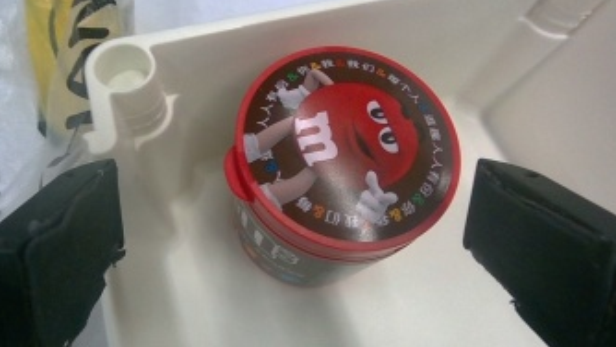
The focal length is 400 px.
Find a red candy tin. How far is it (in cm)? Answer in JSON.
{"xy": [342, 159], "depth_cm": 10.6}
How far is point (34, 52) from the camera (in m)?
0.19
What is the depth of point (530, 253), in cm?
7.8
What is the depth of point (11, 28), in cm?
20.1
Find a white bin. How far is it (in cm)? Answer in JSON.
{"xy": [522, 39], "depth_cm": 17.1}
